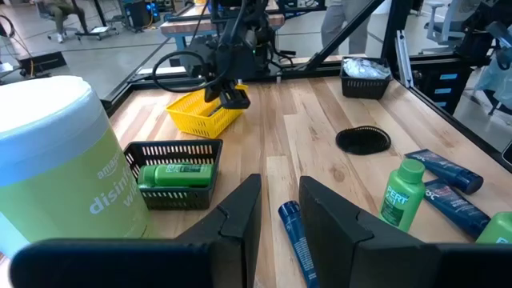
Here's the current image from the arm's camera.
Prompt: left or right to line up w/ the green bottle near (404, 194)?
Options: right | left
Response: right

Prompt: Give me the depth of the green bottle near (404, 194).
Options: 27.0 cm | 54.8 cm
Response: 27.0 cm

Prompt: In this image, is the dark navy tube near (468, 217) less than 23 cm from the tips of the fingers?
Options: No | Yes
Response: No

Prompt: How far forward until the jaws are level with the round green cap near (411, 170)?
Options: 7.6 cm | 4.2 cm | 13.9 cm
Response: 13.9 cm

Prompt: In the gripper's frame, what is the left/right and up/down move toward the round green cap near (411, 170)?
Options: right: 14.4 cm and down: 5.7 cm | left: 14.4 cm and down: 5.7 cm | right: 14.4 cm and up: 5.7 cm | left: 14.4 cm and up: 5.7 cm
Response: right: 14.4 cm and down: 5.7 cm

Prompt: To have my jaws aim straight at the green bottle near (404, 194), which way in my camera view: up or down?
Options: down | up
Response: down

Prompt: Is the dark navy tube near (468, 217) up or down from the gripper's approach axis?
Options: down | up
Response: down

